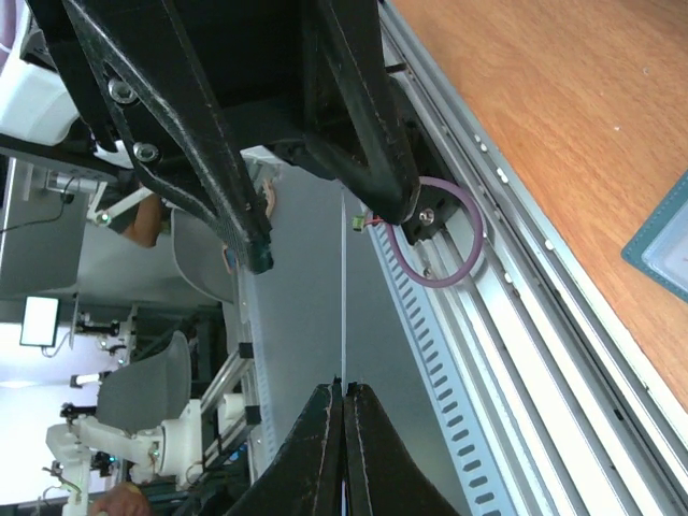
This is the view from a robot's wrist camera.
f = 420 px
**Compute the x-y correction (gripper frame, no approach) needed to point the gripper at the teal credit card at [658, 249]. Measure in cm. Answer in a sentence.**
Shift 16.3cm right and 2.0cm down.

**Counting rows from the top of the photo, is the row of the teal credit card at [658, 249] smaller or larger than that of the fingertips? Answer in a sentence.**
The row number is smaller for the teal credit card at [658, 249].

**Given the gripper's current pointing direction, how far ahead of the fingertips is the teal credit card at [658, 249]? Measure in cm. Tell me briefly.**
Approximately 12.8cm.

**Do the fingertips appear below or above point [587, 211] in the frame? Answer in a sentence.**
The fingertips appear below point [587, 211] in the frame.

